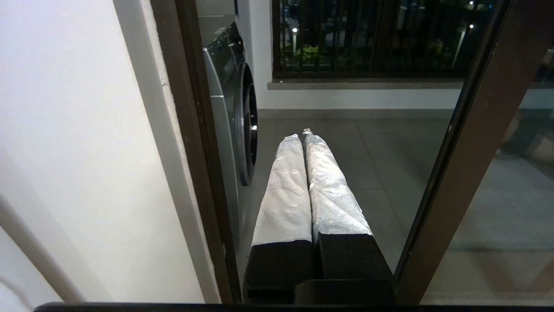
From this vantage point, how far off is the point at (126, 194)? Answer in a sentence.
Looking through the camera, the point at (126, 194) is about 290 mm away.
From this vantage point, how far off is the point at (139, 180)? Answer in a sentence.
Looking through the camera, the point at (139, 180) is about 310 mm away.
